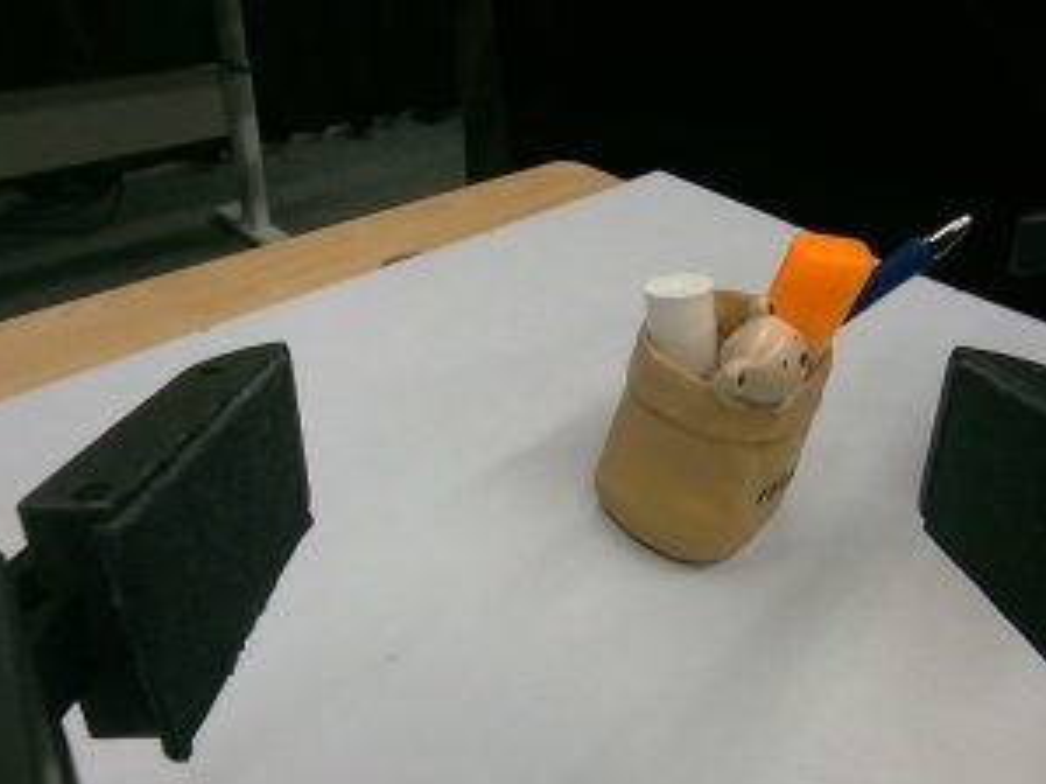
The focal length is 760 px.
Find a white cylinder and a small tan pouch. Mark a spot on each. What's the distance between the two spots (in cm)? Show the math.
White cylinder: at (680, 292), depth ≈ 26.0 cm
Small tan pouch: at (697, 467), depth ≈ 26.9 cm
Difference across the image ≈ 6.1 cm
Depth difference = 26.9 - 26.0 = 0.9 cm
Distance = sqrt(difference across the image^2 + depth difference^2) = sqrt(6.1^2 + 0.9^2) = 6.2 cm
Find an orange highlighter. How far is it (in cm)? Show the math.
Pixel: (830, 260)
Opposite edges: (778, 270), (850, 306)
Span in pixels = sqrt((850 - 778)^2 + (306 - 270)^2) = 80 px
True span ≈ 2.6 cm
Distance = focal length * true span / span in pixels = 760 * 2.6 / 80 = 24.7 cm
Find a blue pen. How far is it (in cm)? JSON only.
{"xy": [918, 253], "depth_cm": 26.2}
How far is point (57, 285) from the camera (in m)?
1.598
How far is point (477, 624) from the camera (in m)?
0.262
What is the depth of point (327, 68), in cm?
227.9
